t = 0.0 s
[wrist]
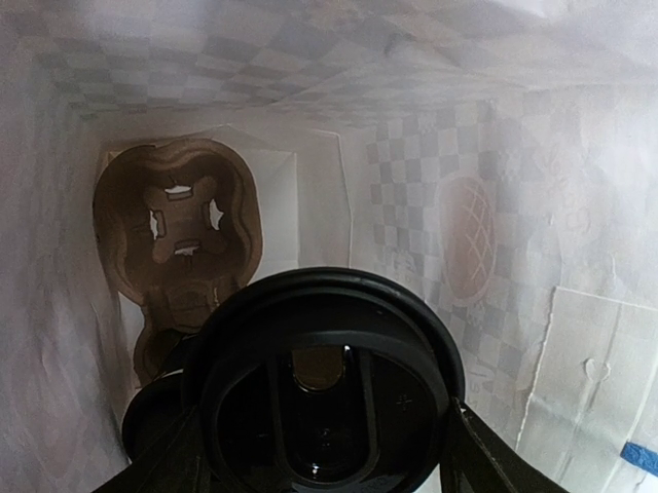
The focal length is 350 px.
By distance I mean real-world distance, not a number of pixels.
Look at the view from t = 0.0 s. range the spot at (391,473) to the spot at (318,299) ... 5.5 centimeters.
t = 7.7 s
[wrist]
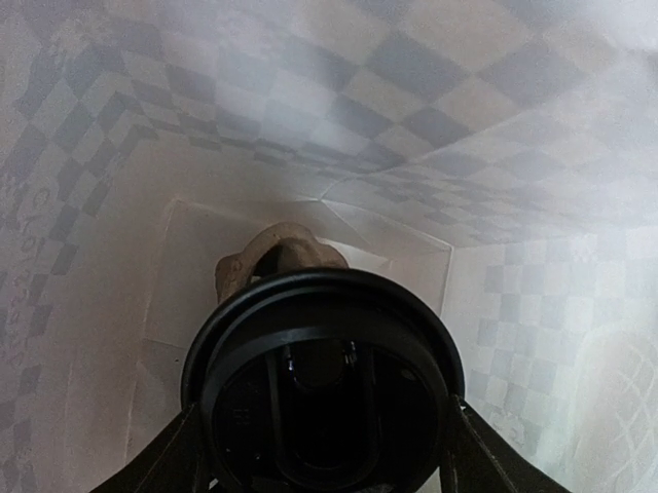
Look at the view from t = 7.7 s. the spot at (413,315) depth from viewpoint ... 9.3 centimeters.
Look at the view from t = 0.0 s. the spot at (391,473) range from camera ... 8.4 centimeters.
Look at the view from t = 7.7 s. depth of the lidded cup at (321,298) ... 9.0 centimeters.
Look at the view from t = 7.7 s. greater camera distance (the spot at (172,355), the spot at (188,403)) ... The spot at (172,355).
